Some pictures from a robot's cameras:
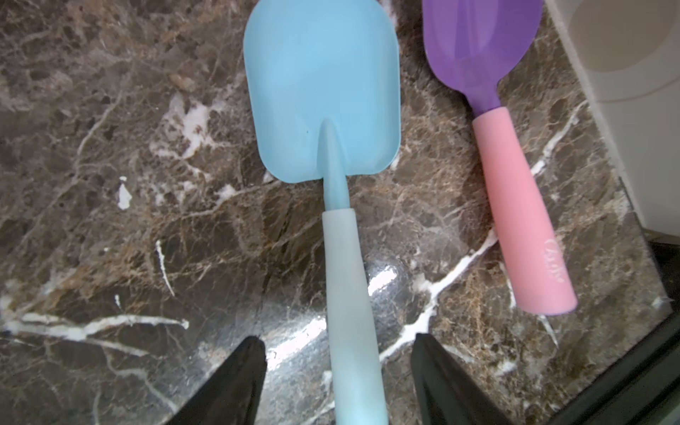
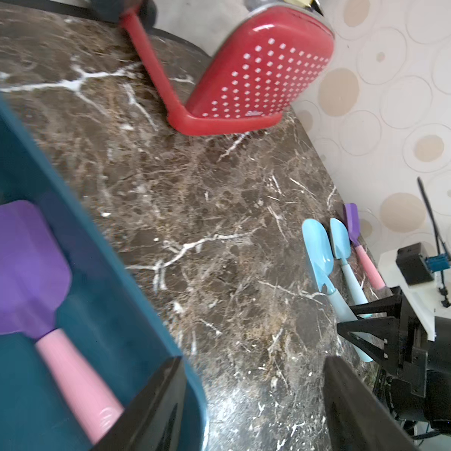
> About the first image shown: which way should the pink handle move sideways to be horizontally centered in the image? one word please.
left
